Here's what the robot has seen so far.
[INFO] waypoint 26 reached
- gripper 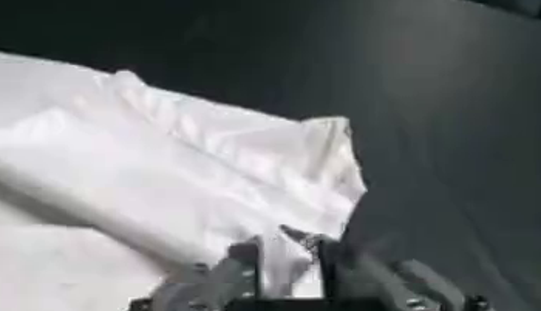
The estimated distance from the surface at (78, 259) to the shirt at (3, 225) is 0.043 m.
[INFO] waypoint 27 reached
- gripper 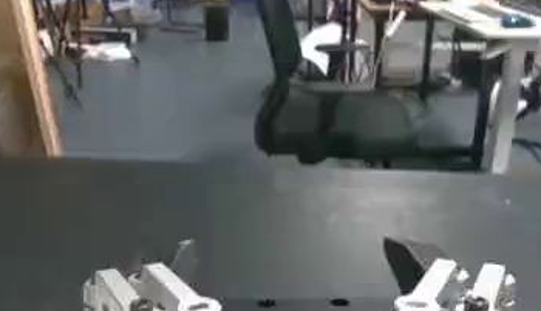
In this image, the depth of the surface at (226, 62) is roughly 4.550 m.
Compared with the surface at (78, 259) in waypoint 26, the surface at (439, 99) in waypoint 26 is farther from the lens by 0.178 m.
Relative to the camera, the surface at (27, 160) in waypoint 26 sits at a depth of 0.257 m.
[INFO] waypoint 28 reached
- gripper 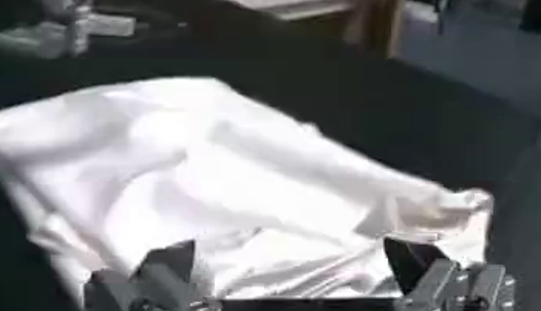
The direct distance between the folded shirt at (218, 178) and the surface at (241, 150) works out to 0.053 m.
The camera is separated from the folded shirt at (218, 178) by 0.326 m.
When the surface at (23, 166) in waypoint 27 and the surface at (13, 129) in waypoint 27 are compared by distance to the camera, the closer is the surface at (23, 166) in waypoint 27.
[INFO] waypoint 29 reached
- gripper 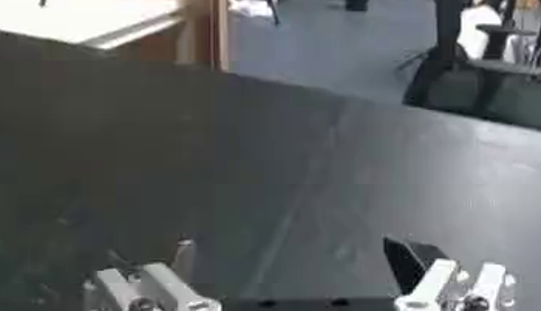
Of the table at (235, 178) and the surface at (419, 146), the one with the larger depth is the surface at (419, 146).
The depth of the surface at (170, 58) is 1.438 m.
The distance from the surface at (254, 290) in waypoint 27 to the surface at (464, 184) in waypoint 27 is 0.300 m.
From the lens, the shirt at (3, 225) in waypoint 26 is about 0.252 m away.
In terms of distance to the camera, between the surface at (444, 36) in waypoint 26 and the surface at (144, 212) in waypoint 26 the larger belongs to the surface at (444, 36) in waypoint 26.
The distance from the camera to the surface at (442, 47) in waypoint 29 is 1.631 m.
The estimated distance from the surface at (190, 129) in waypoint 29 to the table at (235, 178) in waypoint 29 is 0.120 m.
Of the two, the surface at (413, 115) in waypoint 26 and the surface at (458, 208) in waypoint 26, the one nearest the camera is the surface at (458, 208) in waypoint 26.
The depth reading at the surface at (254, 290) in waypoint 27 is 0.423 m.
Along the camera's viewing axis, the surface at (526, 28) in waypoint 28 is 4.947 m out.
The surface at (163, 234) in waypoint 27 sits 0.500 m from the camera.
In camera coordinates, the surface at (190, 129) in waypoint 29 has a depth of 0.581 m.
